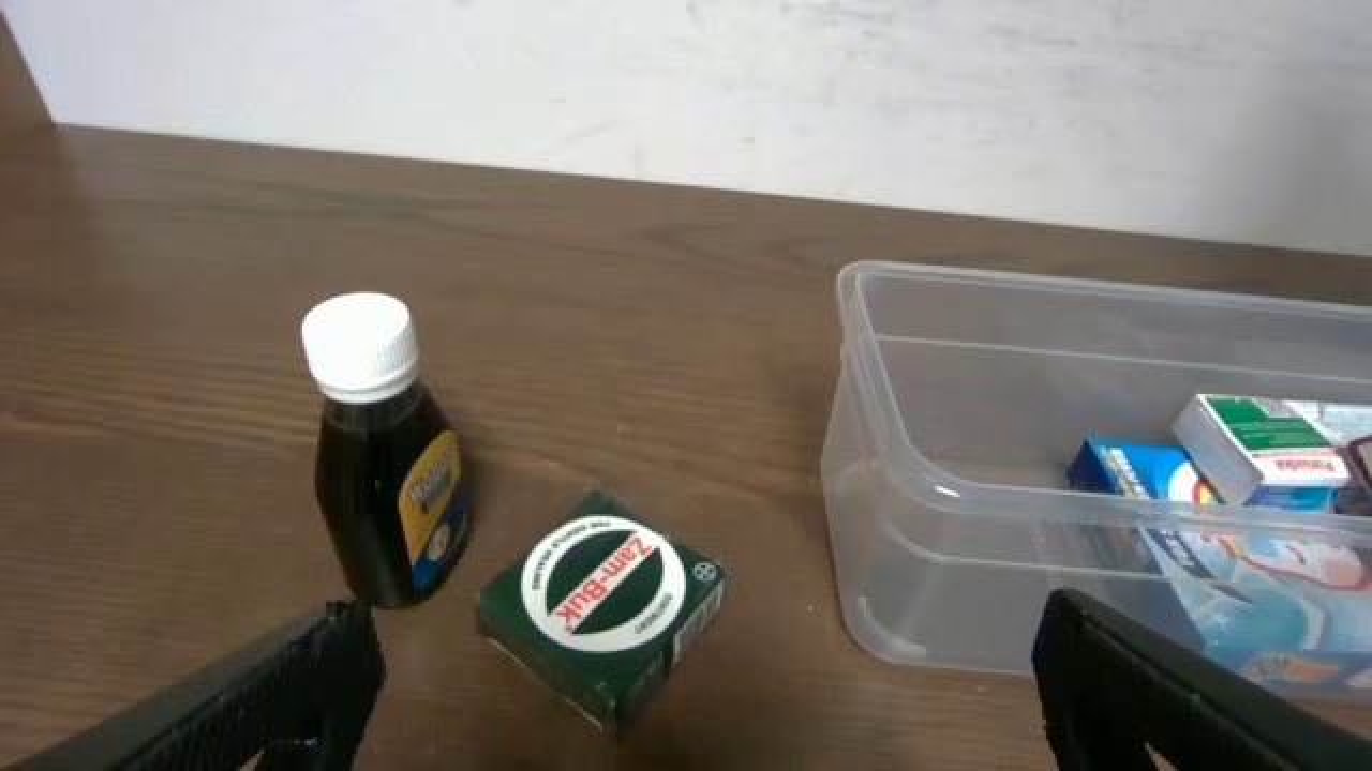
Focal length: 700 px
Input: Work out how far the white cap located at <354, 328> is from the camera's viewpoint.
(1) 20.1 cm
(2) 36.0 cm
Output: (1) 20.1 cm
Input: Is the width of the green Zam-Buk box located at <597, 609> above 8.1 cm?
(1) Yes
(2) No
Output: (2) No
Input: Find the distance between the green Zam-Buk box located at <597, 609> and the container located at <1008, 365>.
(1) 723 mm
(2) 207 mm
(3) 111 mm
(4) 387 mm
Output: (2) 207 mm
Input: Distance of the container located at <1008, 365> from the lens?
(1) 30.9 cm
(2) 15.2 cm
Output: (1) 30.9 cm
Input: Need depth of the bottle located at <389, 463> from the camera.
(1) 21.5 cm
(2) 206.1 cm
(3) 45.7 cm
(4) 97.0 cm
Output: (1) 21.5 cm
